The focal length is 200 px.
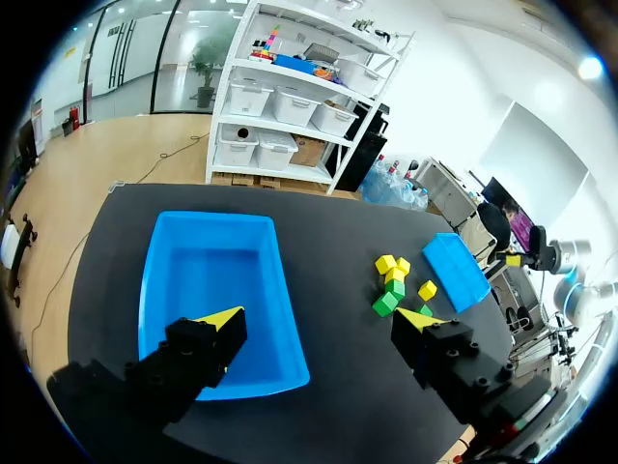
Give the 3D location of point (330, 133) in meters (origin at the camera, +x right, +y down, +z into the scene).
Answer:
(0.096, -0.802, 1.448)

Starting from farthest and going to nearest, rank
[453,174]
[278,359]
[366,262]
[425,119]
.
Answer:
[453,174], [425,119], [366,262], [278,359]

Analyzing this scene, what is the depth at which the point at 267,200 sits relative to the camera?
41.5 cm

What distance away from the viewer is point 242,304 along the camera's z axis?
0.258 meters

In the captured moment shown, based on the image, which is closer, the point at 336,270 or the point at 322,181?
the point at 336,270

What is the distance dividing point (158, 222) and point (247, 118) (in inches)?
48.85

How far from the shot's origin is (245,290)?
0.901 ft

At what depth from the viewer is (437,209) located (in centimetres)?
289.8

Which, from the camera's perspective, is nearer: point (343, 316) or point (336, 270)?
point (343, 316)

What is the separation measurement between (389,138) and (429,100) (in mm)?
784

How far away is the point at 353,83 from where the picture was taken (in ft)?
3.776

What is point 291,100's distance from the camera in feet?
3.737

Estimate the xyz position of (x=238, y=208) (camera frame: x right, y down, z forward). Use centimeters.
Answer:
(-15.5, -5.4, 36.8)

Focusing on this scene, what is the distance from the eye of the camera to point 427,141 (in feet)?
7.635

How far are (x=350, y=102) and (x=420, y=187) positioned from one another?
121.9 centimetres

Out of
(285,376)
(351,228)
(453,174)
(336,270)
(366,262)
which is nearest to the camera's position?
(285,376)

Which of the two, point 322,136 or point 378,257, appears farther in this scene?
point 322,136

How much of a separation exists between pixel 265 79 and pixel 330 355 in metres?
1.839

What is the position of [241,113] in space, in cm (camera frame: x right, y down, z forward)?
(-51.8, -83.2, 112.6)

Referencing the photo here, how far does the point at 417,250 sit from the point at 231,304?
1.640 feet

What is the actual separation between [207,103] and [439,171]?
352.9cm

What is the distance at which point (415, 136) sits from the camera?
7.299 ft

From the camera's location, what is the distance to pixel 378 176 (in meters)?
1.917
